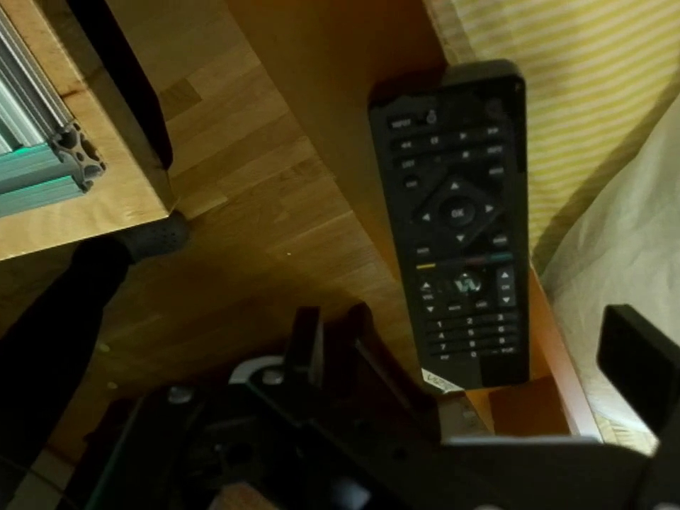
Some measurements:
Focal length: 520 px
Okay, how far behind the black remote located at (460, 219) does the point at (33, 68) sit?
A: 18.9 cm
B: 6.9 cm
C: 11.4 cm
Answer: C: 11.4 cm
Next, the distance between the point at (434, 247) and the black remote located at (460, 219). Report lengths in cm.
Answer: 1.7 cm
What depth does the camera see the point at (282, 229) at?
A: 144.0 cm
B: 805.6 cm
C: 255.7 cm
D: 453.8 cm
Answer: A: 144.0 cm
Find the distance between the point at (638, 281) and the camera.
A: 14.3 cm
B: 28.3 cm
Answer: B: 28.3 cm
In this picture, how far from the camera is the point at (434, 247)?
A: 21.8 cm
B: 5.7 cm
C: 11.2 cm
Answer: A: 21.8 cm
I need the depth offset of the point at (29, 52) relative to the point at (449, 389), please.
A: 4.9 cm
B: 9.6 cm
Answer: A: 4.9 cm
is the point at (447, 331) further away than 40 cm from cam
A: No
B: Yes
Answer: A: No
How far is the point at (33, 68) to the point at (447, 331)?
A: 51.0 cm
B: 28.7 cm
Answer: B: 28.7 cm
